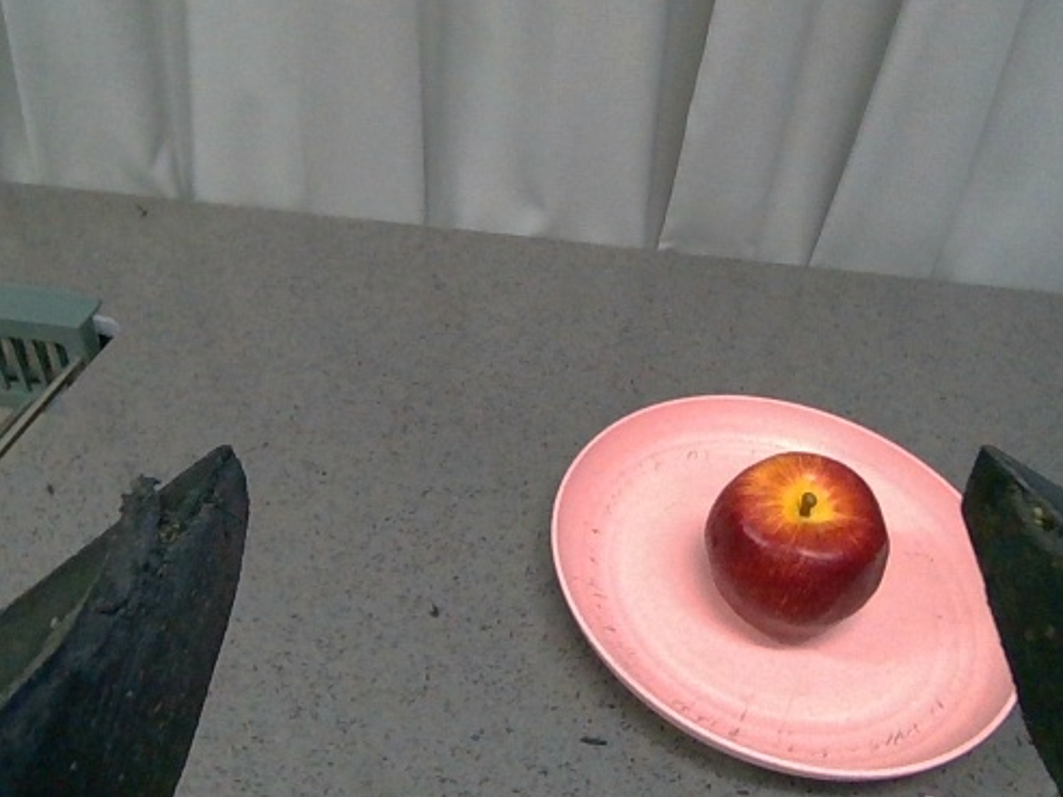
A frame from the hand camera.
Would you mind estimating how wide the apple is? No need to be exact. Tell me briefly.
81 millimetres
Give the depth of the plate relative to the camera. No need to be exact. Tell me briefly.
Approximately 388 millimetres.
